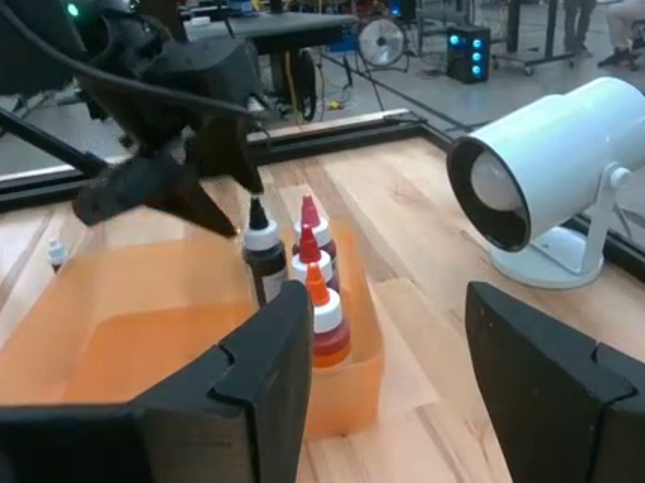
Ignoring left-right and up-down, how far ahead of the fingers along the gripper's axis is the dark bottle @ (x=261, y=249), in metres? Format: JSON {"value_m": 0.251}
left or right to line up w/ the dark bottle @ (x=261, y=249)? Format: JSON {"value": "left"}
